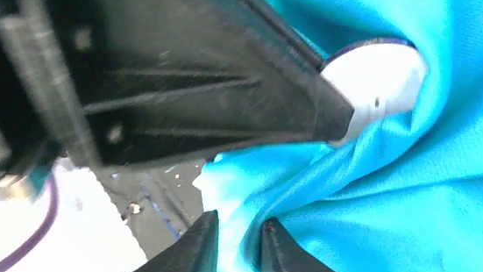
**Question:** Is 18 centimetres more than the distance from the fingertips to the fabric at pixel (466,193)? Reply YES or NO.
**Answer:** YES

